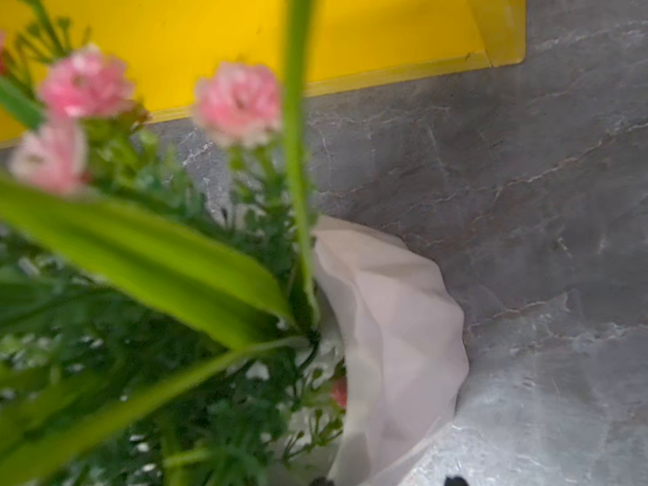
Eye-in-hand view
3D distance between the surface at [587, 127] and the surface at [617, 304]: 5.8 centimetres
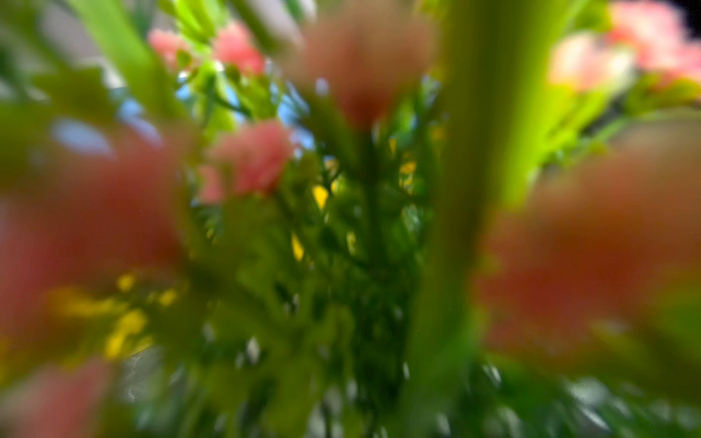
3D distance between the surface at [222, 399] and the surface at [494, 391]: 7.9 centimetres
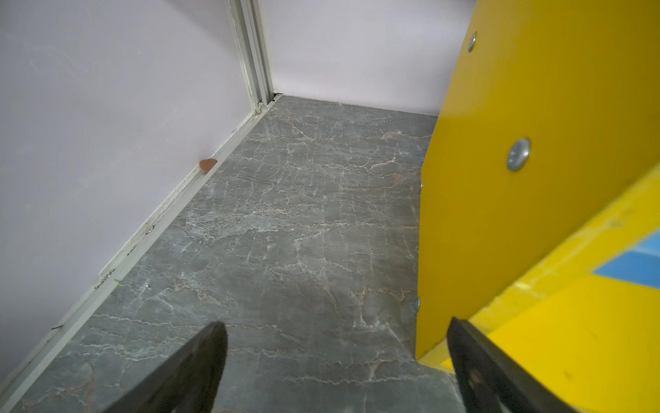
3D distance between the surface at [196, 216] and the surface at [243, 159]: 9.6 centimetres
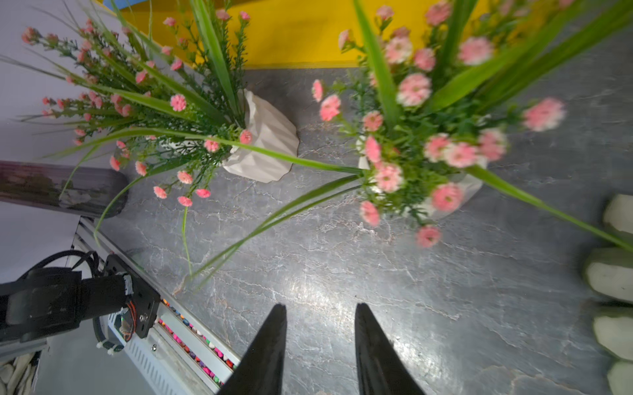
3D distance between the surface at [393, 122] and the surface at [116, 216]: 61.9 centimetres
